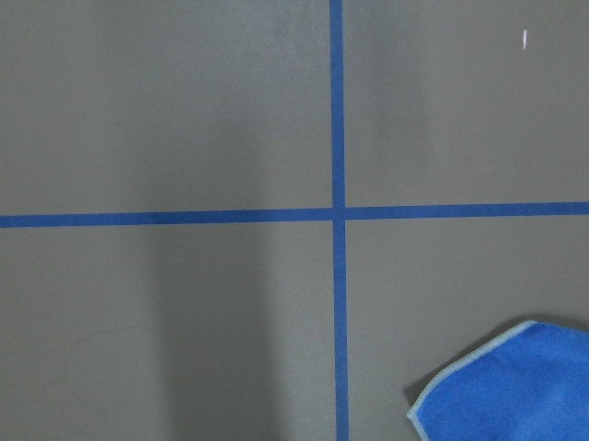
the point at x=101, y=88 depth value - 35 cm
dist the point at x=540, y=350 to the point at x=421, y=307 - 9 cm
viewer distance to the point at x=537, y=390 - 33 cm
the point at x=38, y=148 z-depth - 35 cm
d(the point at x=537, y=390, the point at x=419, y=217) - 16 cm
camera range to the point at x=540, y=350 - 33 cm
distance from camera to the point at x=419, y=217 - 34 cm
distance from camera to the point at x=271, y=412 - 35 cm
